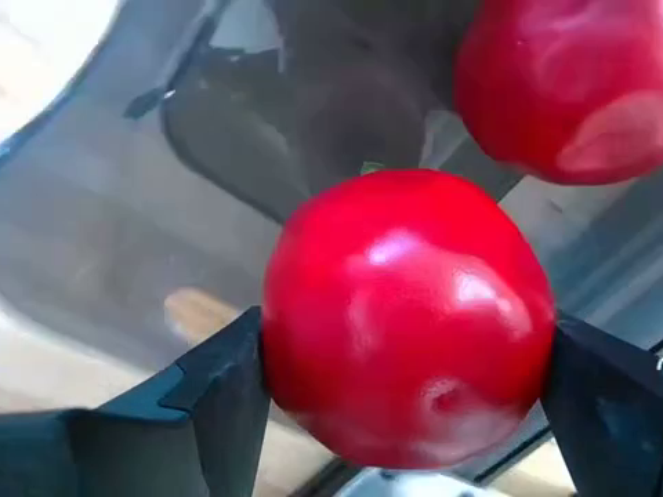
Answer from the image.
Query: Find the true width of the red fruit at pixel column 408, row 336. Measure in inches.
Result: around 2.3 in
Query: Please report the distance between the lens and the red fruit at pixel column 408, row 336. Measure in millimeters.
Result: around 81 mm
